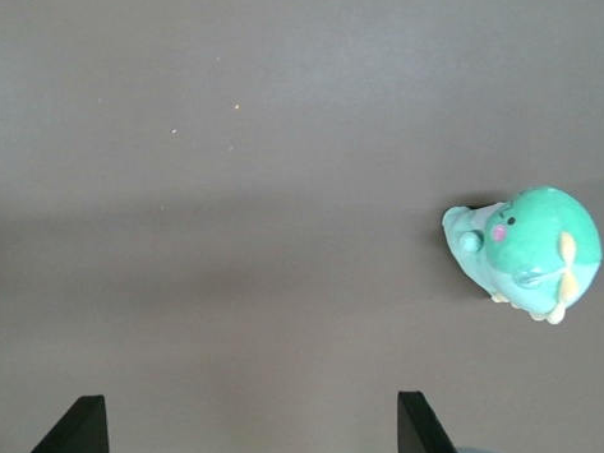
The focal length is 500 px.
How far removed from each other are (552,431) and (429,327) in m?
0.238

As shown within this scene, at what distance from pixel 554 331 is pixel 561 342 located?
0.76 inches

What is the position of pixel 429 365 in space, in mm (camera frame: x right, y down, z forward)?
(171, 187, 671)

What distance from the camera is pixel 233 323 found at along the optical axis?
0.654 meters

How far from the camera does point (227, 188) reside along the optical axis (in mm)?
616

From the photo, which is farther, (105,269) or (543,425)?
(543,425)

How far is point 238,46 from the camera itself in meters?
0.580

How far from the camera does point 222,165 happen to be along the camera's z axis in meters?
0.610

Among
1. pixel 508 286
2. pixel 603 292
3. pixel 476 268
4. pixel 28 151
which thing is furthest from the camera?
pixel 603 292

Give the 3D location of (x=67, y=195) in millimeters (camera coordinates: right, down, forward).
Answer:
(-298, -39, 615)

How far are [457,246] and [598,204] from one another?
211 mm

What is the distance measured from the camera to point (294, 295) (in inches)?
25.48

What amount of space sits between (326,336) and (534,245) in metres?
0.298

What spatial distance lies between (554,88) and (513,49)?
0.069 meters

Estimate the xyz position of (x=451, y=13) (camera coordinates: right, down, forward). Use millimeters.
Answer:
(173, -248, 576)

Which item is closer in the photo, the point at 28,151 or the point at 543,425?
the point at 28,151

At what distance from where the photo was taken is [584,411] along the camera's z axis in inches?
27.12

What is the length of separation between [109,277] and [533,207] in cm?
50.6

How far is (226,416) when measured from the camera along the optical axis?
0.684 metres

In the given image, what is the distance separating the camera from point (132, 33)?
575 millimetres

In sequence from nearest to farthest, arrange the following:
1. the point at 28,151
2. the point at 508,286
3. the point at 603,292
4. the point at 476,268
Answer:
the point at 508,286, the point at 476,268, the point at 28,151, the point at 603,292

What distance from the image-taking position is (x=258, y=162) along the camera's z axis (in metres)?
0.610

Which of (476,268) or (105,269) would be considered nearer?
(476,268)
